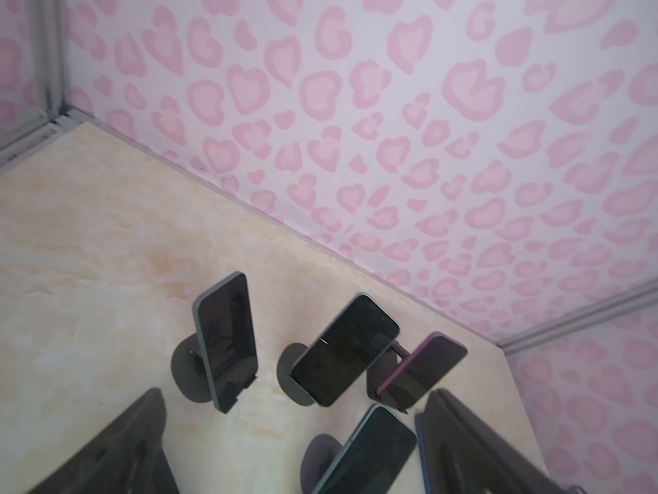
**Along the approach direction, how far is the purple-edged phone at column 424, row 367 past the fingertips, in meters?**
Roughly 0.238 m

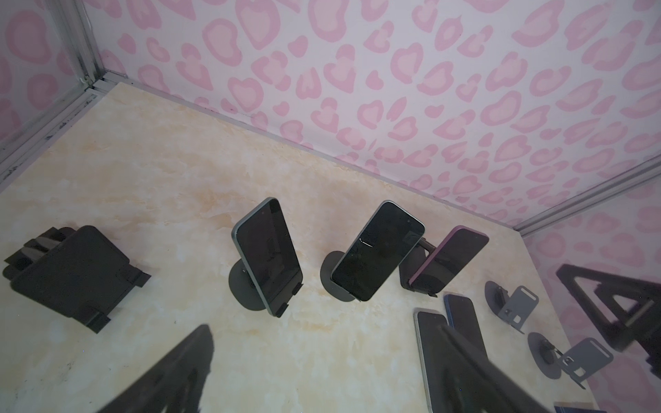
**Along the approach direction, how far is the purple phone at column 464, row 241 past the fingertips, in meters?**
Roughly 0.254 m

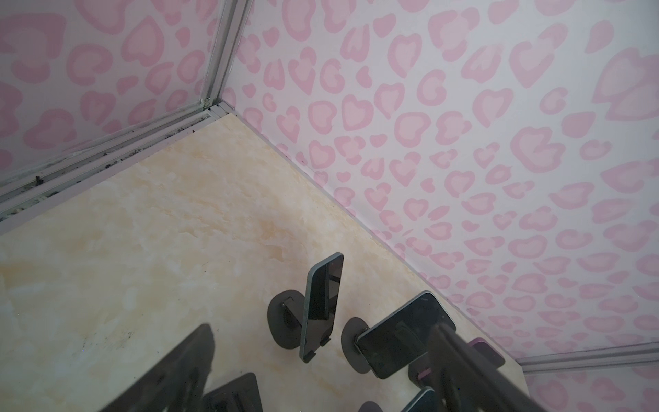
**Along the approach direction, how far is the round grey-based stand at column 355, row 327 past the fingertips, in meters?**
Roughly 0.238 m

